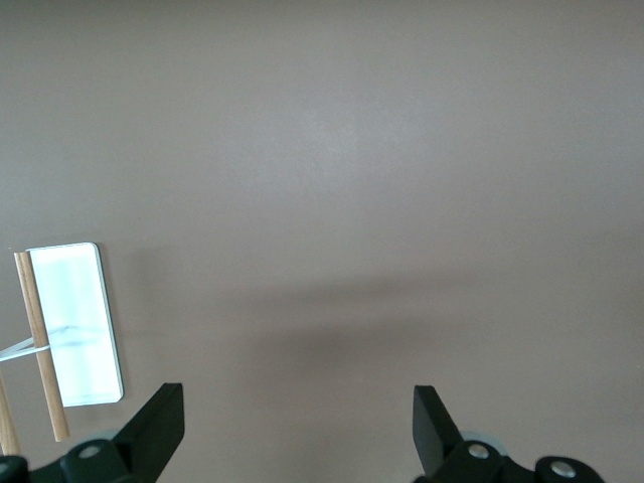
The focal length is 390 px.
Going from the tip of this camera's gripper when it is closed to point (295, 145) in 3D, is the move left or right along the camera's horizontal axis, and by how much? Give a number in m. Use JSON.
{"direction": "left", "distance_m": 0.030}

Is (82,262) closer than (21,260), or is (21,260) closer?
(21,260)

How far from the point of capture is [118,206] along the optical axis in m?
0.548

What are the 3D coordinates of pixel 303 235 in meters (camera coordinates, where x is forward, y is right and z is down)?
(0.541, -0.030, -0.014)

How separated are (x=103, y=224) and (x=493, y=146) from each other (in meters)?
0.551

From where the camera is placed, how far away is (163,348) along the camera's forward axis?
0.568 m

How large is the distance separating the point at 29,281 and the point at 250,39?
407 millimetres

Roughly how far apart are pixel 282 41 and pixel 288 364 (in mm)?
444

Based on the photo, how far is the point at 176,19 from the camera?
1.695 ft

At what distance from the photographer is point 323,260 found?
0.543m

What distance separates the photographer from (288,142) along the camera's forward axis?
1.731 feet

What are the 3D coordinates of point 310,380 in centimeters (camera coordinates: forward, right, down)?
(56.3, -2.1, 19.5)

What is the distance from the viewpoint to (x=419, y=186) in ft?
1.726

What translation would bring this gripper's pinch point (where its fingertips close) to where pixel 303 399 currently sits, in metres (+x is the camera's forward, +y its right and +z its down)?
(0.403, -0.021, 0.162)

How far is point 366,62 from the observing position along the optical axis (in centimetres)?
51.2

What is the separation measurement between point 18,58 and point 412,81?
537 mm

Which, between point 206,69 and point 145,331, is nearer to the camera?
point 206,69

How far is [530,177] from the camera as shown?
518mm

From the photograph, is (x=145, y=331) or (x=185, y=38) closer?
(x=185, y=38)

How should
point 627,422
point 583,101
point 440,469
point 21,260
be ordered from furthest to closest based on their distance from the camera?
point 627,422, point 583,101, point 21,260, point 440,469

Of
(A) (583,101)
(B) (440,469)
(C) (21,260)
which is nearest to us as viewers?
(B) (440,469)

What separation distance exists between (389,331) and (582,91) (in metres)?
0.407

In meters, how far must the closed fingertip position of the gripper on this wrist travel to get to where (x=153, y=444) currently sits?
0.060

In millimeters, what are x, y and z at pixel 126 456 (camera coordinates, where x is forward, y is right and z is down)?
(111, -57, 60)

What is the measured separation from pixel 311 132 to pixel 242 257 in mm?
196

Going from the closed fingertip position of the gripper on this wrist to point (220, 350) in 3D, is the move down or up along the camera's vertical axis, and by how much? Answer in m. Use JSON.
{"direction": "down", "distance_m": 0.090}

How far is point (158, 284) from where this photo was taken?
55.7 cm
